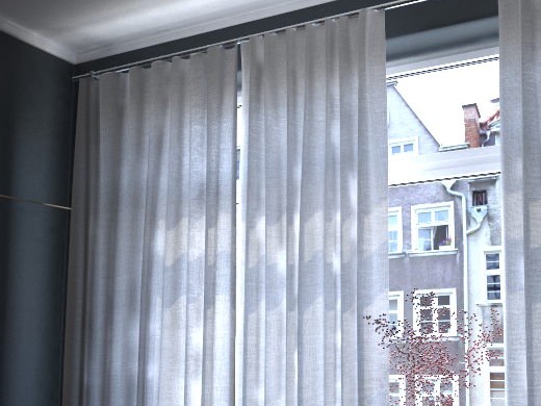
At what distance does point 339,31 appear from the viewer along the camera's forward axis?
12.5 feet

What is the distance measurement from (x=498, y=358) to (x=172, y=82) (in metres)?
1.86

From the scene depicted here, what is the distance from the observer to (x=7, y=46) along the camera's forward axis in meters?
4.41

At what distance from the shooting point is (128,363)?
4.07 meters

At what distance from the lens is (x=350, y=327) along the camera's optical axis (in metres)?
3.53

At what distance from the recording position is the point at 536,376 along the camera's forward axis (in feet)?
10.3

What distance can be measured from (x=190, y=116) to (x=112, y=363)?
3.88 ft

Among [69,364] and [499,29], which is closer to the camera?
[499,29]

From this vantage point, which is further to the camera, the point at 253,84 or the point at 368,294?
the point at 253,84

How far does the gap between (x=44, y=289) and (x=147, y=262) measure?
2.20 ft

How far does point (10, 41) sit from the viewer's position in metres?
4.44

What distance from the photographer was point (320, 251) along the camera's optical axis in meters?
3.71

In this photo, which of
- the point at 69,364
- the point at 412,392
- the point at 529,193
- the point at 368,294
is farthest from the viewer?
the point at 69,364

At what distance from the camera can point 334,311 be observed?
11.7 feet

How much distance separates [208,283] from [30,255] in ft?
3.36

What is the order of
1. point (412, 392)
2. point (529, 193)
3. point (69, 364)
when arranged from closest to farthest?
point (529, 193)
point (412, 392)
point (69, 364)

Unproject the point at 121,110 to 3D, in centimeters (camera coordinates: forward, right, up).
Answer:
(440, -71, 44)

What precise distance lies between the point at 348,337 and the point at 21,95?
206cm

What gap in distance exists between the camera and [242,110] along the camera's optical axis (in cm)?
403

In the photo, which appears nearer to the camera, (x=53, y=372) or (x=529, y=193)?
(x=529, y=193)

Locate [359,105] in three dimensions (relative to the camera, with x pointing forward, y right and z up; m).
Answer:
(3.69, 0.35, 0.38)

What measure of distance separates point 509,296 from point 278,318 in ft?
3.00

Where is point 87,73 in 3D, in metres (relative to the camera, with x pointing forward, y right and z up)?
(4.52, -0.90, 0.64)
